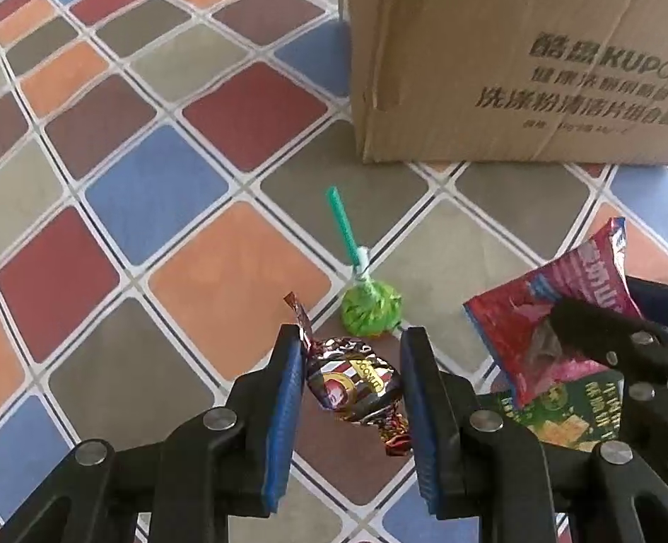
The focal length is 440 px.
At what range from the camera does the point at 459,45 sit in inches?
5.80

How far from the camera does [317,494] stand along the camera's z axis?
6.47 inches

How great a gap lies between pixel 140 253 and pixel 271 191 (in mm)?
75

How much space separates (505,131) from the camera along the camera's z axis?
0.198 m

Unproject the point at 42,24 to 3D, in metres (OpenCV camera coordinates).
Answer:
(-0.280, -0.222, 0.291)

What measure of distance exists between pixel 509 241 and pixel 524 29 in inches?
4.27

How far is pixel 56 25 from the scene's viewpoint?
0.945 feet

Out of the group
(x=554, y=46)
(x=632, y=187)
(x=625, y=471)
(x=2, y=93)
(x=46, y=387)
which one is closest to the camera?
(x=625, y=471)

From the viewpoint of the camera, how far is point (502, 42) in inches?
5.69

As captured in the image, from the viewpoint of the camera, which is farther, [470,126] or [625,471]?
[470,126]

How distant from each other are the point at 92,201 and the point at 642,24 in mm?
288

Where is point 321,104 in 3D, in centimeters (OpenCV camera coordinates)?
(-0.8, -9.8, 24.4)

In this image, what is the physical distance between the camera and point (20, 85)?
0.256m

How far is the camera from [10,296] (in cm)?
19.3

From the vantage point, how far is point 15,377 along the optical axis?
176 mm

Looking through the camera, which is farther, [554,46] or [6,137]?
[6,137]

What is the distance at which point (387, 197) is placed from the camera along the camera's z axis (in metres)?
0.219

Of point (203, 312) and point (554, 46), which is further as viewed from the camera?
point (203, 312)

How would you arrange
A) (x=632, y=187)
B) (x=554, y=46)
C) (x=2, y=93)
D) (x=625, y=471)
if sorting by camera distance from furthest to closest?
(x=2, y=93), (x=632, y=187), (x=554, y=46), (x=625, y=471)

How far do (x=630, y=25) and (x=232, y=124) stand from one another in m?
0.214

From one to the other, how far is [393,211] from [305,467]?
0.129 meters

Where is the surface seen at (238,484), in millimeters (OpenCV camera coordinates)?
(-17, 38, 69)
